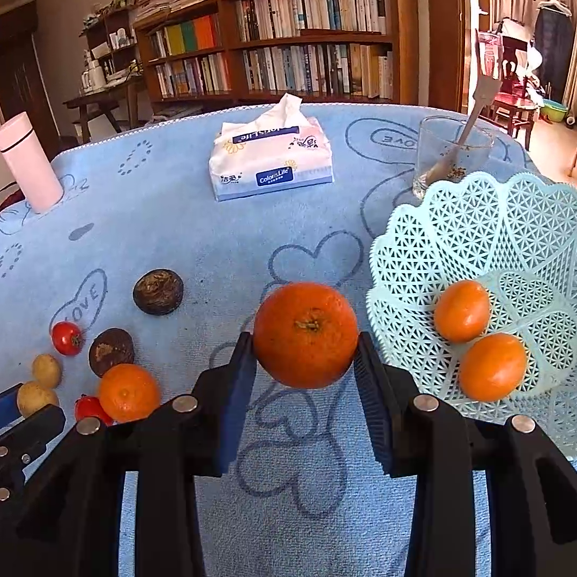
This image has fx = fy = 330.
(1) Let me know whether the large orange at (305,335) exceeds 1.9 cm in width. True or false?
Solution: True
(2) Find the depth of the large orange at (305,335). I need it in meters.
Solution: 0.10 m
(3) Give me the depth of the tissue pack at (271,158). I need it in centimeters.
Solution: 32 cm
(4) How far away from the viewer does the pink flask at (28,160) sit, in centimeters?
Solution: 35 cm
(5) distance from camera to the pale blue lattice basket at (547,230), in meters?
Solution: 0.21 m
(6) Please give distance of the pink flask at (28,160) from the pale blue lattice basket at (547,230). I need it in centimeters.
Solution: 63 cm
